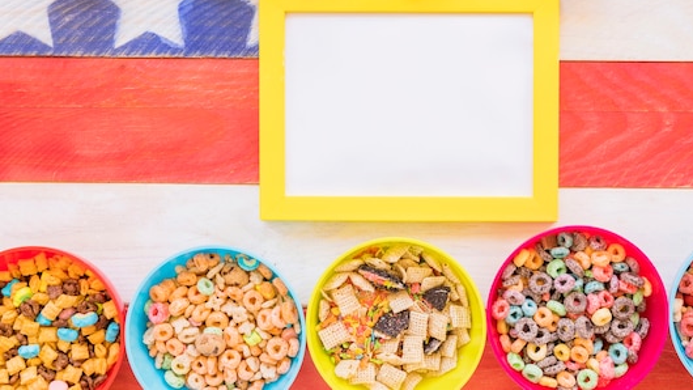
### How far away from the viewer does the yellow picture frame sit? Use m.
About 0.886 m.

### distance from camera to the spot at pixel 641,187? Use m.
Looks like 0.889 m.

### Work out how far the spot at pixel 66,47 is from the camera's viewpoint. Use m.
Looks like 0.896 m.

